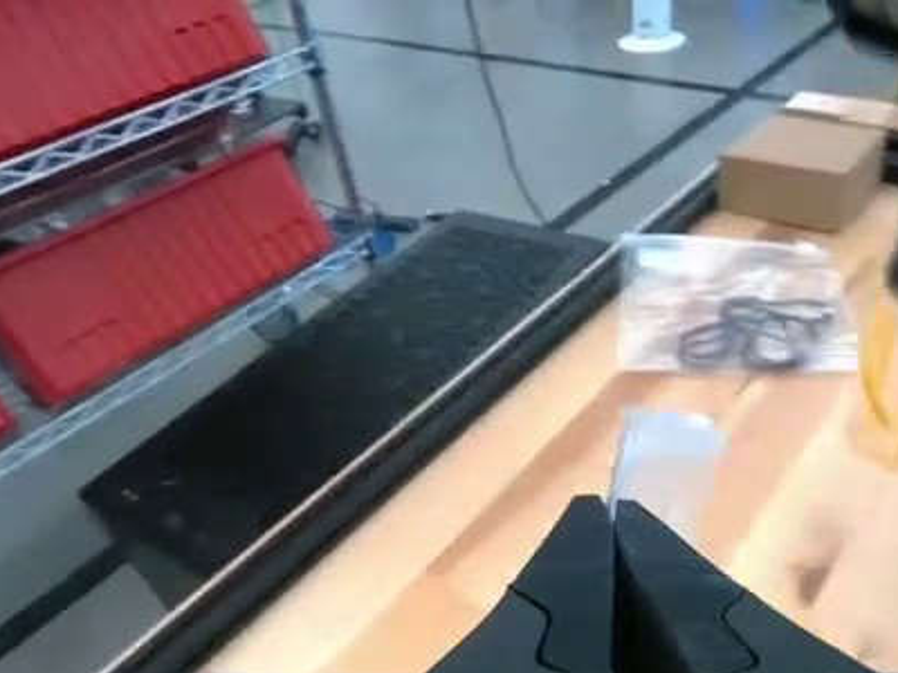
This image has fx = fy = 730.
Do you know how wide the small brown cardboard box near column 800, row 171 is? Maybe 13.7cm.
I'd like the distance from the camera to the small brown cardboard box near column 800, row 171. 58.3cm.
